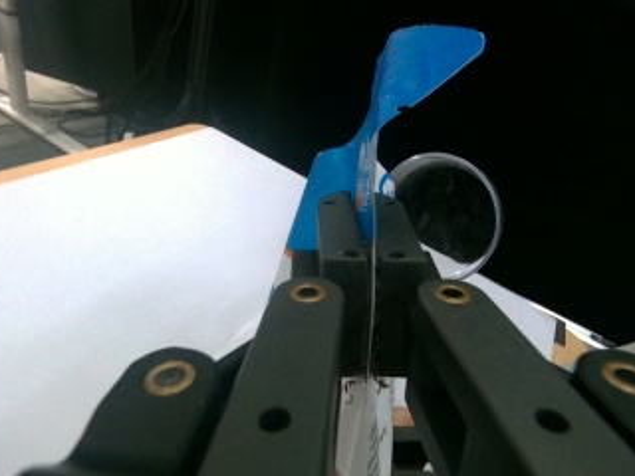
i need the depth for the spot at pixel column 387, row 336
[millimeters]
88 millimeters
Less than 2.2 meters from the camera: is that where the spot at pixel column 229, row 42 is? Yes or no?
Yes
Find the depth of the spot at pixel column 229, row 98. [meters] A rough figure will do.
1.54 meters
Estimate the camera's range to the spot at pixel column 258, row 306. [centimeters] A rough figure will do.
36 centimeters
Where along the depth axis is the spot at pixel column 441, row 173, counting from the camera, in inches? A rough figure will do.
10 inches
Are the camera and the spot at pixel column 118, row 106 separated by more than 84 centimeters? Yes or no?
Yes
